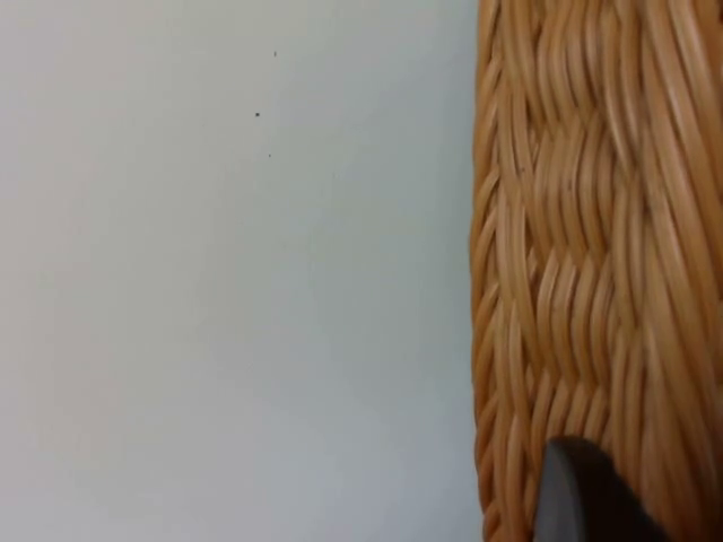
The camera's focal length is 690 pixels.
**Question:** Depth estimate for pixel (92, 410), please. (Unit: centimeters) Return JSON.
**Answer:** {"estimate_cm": 24.8}

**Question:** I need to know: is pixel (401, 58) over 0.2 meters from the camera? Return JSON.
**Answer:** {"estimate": true}

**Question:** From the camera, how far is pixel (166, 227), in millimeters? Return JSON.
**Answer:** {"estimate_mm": 262}

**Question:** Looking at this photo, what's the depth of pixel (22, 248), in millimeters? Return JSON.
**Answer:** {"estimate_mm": 238}

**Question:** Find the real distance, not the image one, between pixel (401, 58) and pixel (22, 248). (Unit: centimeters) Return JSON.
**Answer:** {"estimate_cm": 18.0}

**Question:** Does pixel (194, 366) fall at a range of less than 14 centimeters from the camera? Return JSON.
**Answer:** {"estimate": false}

